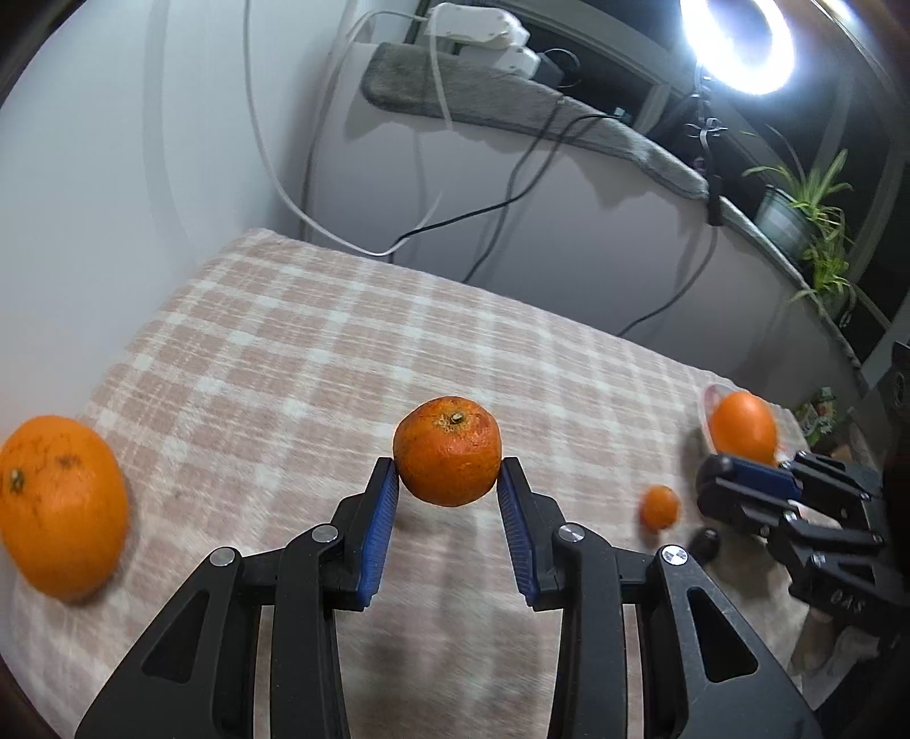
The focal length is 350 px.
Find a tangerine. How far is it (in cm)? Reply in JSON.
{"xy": [447, 451], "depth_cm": 10.8}
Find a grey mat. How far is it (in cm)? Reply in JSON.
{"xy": [512, 108], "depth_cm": 28.9}
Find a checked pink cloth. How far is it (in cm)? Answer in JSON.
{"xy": [319, 340], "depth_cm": 19.7}
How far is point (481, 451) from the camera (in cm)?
11.2
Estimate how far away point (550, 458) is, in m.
0.189
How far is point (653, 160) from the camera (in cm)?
30.1
